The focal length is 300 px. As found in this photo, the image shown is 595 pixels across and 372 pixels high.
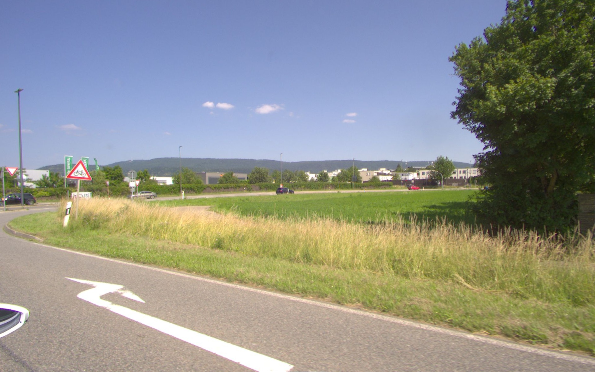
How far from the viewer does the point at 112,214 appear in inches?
535

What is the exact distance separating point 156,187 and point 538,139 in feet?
212

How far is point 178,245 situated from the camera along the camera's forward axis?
8955mm

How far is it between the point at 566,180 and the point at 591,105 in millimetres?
3884

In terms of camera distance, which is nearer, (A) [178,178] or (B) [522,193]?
(B) [522,193]

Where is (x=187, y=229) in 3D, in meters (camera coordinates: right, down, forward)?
(-3.70, 1.21, 10.21)

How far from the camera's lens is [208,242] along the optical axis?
356 inches

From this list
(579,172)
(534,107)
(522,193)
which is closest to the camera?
(534,107)

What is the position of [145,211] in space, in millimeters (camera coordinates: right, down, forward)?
(-5740, 730, 11429)

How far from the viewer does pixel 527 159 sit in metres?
9.89

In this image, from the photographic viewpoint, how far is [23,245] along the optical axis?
8.79m

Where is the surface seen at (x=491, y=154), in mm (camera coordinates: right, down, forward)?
(6901, -1276, 10846)

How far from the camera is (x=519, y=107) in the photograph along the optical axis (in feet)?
27.3

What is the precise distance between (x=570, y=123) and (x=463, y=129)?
11.4 ft

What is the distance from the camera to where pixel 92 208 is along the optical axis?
14.7 metres

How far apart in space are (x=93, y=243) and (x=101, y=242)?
38 centimetres

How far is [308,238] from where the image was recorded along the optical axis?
8537 mm

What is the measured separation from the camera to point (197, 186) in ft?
227

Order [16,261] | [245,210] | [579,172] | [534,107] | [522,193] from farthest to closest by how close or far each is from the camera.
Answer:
[245,210]
[522,193]
[579,172]
[534,107]
[16,261]

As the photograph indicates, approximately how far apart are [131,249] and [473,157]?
11384 mm

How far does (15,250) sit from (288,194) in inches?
2235

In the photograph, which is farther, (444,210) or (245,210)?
(444,210)

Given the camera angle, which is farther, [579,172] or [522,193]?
[522,193]
